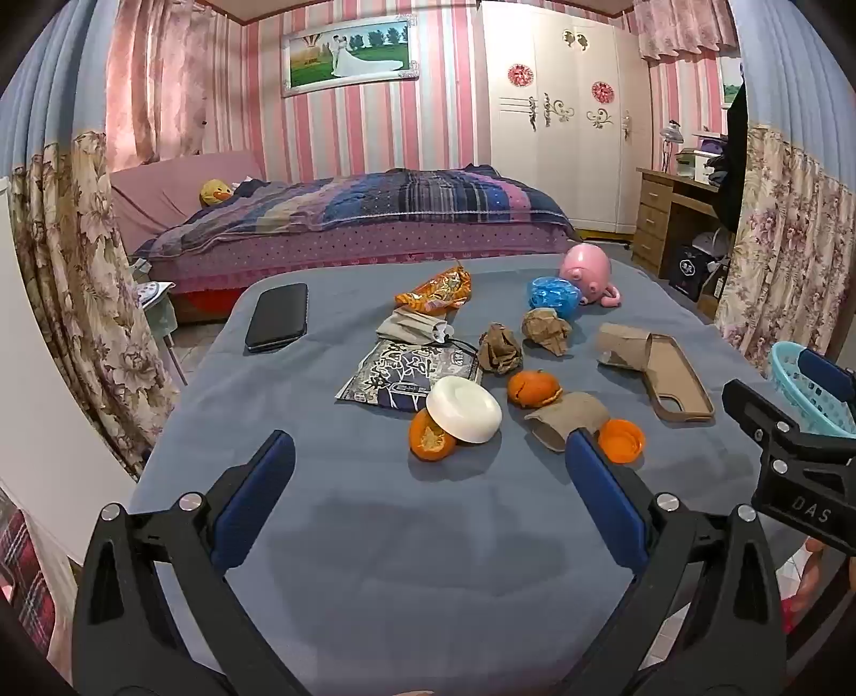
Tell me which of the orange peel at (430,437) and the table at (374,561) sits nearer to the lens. table
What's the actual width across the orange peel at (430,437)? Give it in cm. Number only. 3.6
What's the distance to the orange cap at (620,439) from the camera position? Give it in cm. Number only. 22.8
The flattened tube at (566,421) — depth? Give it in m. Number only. 0.224
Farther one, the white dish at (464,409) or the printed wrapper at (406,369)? printed wrapper
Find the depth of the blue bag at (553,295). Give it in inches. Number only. 14.5
